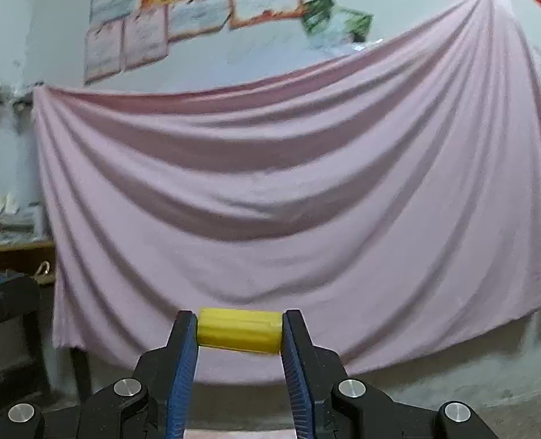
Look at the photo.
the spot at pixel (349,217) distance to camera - 39.1 in.
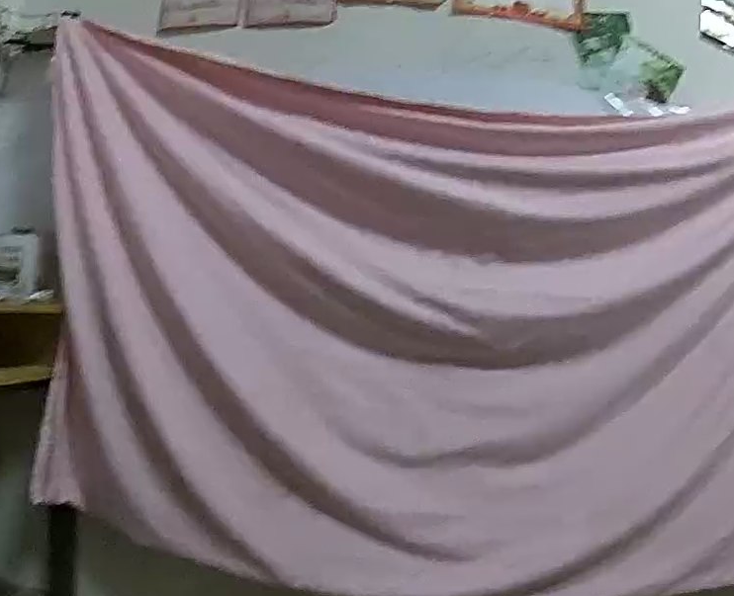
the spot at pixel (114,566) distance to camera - 44.6 in.
